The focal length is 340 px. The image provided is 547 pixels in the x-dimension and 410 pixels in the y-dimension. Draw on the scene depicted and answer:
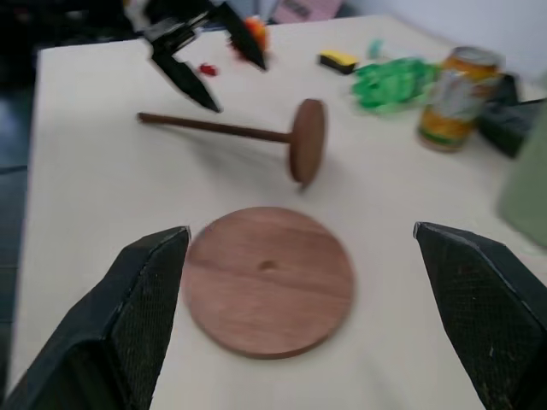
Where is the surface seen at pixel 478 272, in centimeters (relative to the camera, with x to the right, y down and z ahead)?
(4.4, 1.4, 7.1)

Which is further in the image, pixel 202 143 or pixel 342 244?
pixel 202 143

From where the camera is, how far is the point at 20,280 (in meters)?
0.27

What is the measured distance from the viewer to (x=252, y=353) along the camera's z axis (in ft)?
0.74

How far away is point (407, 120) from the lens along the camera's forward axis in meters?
0.47

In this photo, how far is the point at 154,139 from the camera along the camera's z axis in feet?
1.37

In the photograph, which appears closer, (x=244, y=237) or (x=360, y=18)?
(x=244, y=237)

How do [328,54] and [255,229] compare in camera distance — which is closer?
[255,229]

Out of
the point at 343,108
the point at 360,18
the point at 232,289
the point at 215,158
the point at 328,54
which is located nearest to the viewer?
the point at 232,289

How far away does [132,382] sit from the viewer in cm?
6.3

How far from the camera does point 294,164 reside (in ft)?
1.04

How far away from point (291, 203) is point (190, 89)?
0.474 feet

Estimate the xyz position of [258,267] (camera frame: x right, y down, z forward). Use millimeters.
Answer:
(-9, 51, 272)

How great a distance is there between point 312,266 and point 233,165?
16.4 cm

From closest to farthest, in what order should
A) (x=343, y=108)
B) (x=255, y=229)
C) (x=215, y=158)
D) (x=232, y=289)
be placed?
(x=232, y=289)
(x=255, y=229)
(x=215, y=158)
(x=343, y=108)

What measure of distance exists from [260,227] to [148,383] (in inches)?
9.19

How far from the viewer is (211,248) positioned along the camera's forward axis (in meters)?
0.28

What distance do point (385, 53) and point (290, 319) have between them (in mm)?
554

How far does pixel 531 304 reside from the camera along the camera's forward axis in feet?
0.19

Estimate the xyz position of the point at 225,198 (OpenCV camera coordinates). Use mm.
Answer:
(-46, -6, 346)

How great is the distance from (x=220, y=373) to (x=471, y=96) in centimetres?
36.6

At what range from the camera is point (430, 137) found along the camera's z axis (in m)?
0.41

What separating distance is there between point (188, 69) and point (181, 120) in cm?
11.4
